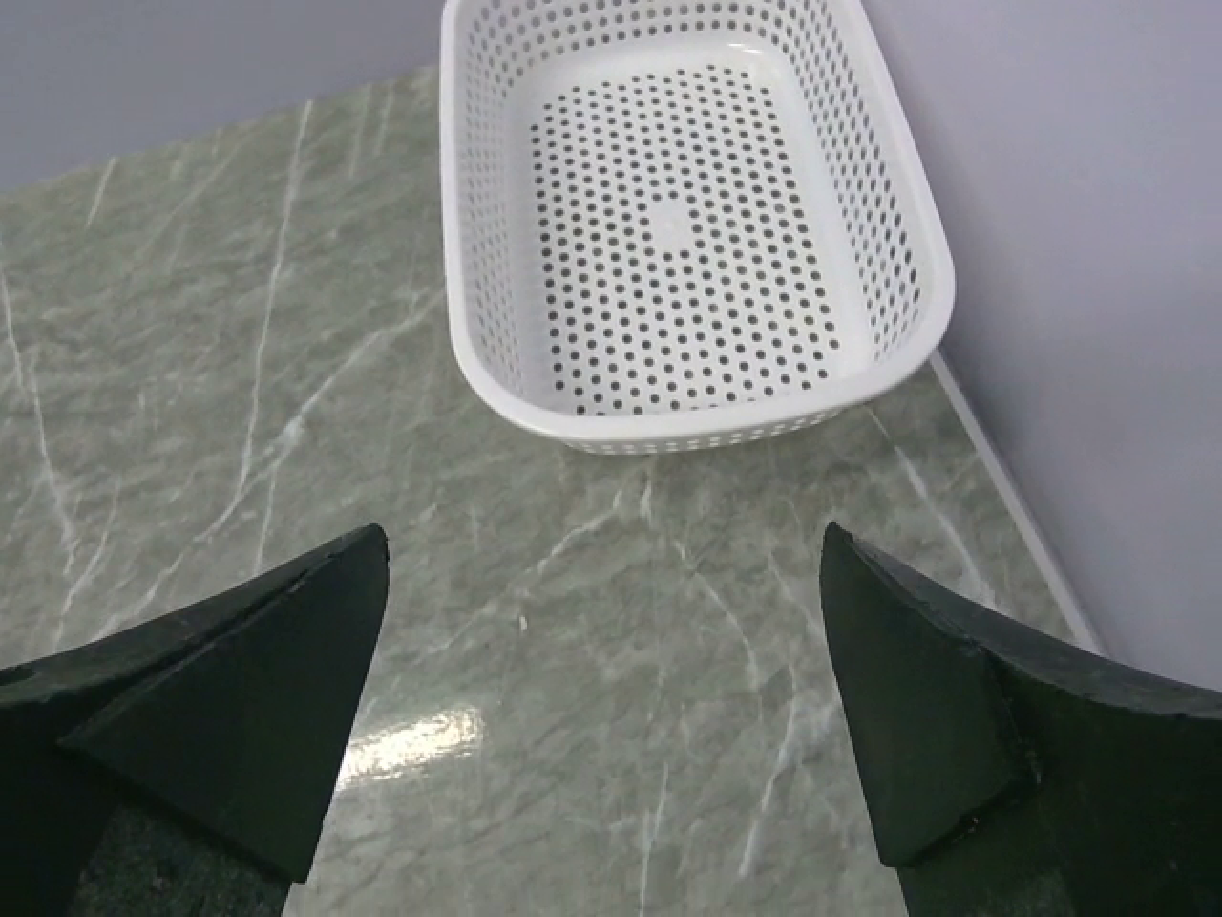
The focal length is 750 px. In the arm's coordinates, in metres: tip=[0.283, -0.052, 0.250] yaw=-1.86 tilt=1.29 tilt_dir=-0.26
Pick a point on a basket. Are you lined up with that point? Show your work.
Basket: pixel (697, 256)
Where the gripper would land if lowered vertically: (671, 689)
Error right in the image ≈ 0.021 m
Error up in the image ≈ 0.252 m
Image right, in the arm's axes = (cos(yaw), sin(yaw)) = (cos(-1.86), sin(-1.86)) = (-0.285, -0.958)
Image up, in the arm's axes = (-sin(yaw), cos(yaw)) = (0.958, -0.285)
Move = error right * image right + error up * image up = 0.021 * (-0.285, -0.958) + 0.252 * (0.958, -0.285) = (0.235, -0.092) m
Target = tip + move = (0.283, -0.052) + (0.235, -0.092) = (0.518, -0.144) m
Length of the move = sqrt(0.235^2 + (-0.092)^2) = 0.252 m
Lined up (within 0.02 m)? 0.252 >= 0.02, so no
